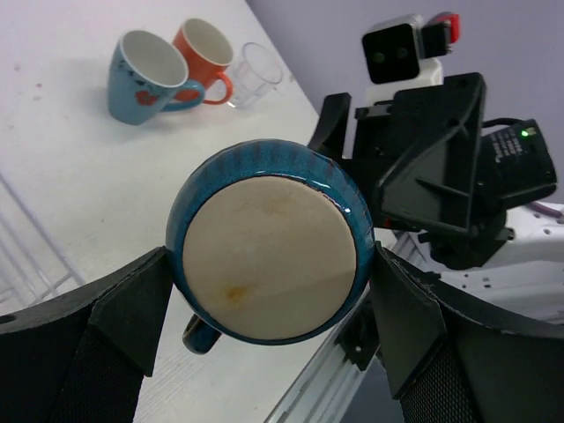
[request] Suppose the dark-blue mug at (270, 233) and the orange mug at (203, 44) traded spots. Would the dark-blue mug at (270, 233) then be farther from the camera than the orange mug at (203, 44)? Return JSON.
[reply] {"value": "yes"}
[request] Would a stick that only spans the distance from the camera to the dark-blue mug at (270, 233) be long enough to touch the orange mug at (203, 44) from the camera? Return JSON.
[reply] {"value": "no"}
